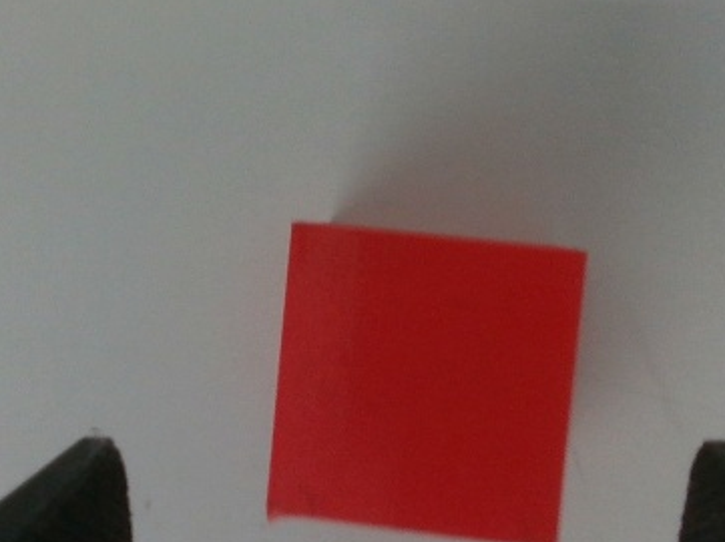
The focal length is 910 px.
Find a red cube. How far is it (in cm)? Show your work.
Position in the image: (428, 340)
Endpoints: (409, 529), (439, 235)
Size in the image = sqrt((439 - 409)^2 + (529 - 235)^2) = 296 px
Real size: about 5.2 cm
Depth = focal length * real size / size in the image = 910 * 5.2 / 296 = 16.0 cm
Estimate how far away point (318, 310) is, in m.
0.16
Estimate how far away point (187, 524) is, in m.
0.21
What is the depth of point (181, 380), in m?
0.20
